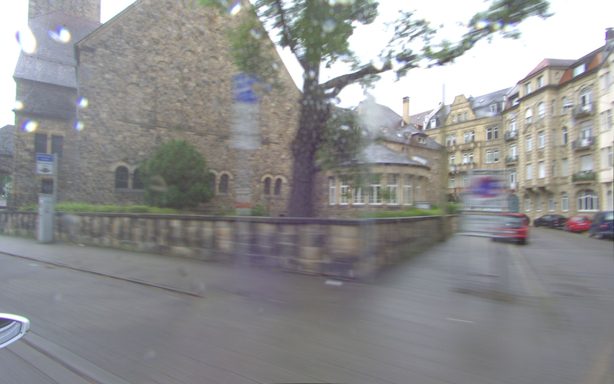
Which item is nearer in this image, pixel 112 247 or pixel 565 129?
pixel 112 247

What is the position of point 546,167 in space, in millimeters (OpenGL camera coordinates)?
(29538, 3577, -38742)

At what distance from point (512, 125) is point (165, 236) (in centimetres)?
5346

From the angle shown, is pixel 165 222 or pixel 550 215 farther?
pixel 550 215

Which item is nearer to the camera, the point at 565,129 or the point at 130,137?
the point at 130,137

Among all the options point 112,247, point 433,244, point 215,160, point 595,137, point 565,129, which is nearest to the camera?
point 112,247

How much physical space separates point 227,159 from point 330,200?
34.2 ft

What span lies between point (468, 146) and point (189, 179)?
4813 centimetres

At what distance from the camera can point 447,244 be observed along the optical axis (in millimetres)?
13612

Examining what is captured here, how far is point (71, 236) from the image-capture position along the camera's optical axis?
1151 cm

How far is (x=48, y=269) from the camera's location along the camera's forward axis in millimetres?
7062

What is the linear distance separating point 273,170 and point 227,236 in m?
19.3

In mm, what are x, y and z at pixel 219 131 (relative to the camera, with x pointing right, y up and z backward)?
(-6728, 4896, -24016)

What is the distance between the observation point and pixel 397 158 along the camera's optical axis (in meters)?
27.3

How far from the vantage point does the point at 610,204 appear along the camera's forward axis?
31.5 metres

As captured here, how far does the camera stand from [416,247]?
33.9 feet

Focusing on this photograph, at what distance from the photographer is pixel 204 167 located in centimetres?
2070

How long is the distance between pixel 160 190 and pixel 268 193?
922 cm

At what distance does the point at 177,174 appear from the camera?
19.5 meters

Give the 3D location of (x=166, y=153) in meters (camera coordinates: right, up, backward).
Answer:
(-8.81, 2.68, -19.66)

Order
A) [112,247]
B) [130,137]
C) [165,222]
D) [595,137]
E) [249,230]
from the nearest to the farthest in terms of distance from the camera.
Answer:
[249,230]
[165,222]
[112,247]
[130,137]
[595,137]

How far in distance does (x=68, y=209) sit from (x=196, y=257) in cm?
836

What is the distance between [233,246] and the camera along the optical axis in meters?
7.49
